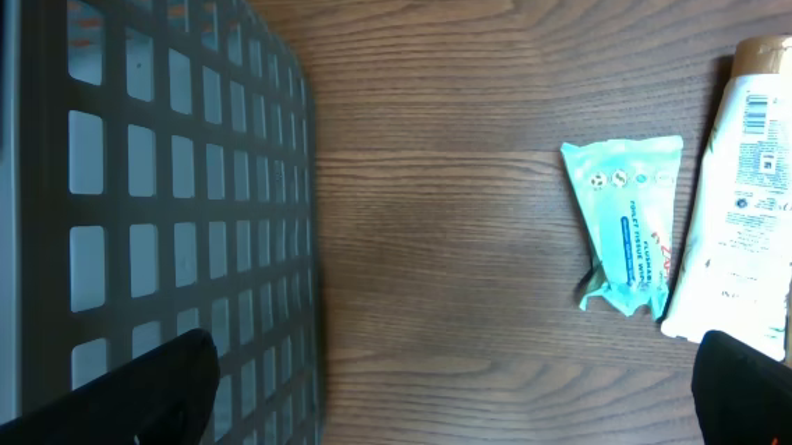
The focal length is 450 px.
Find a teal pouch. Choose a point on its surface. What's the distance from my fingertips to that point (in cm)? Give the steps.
Where the fingertips would meet: at (443, 355), depth ≈ 9.5 cm
Teal pouch: at (621, 170), depth ≈ 31.5 cm
Forward = object depth − fingertip depth = 31.5 − 9.5 = 22.0 cm
Right of the fingertips ≈ 12.2 cm
Down from the fingertips ≈ -5.1 cm
Distance = √(forward² + right² + down²) = √(22.0² + 12.2² + (-5.1)²) = 25.7 cm
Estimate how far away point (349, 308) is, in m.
0.37
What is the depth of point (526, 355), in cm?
35.0
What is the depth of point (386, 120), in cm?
37.1
